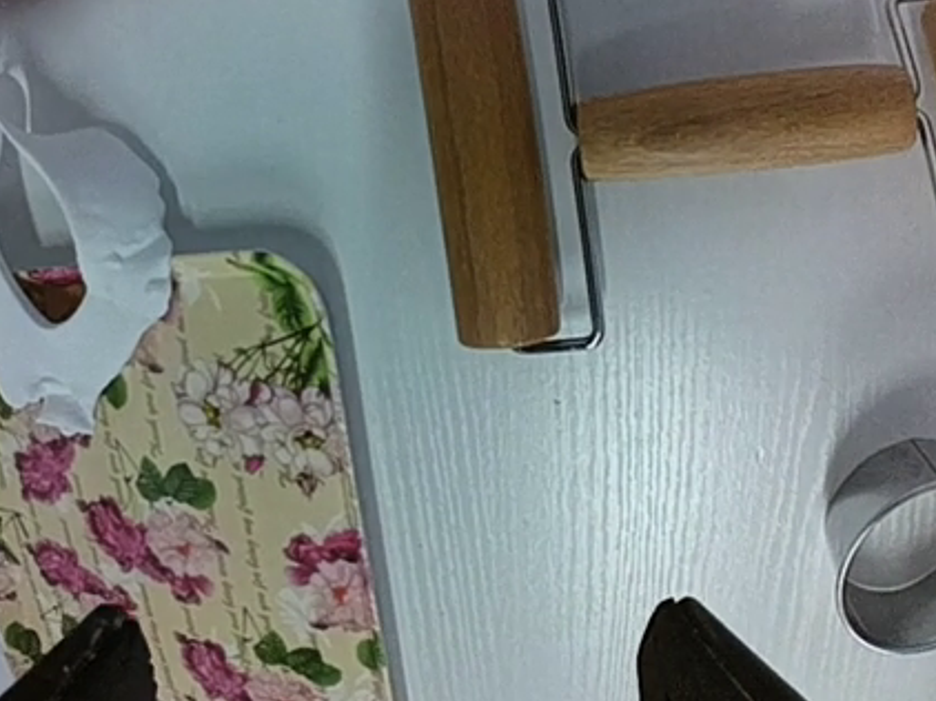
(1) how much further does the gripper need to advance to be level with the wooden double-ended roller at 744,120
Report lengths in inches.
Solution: Roughly 4.4 in.
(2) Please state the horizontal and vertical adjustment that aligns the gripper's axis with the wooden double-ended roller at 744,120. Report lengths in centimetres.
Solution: Right 8.3 cm / up 4.1 cm.
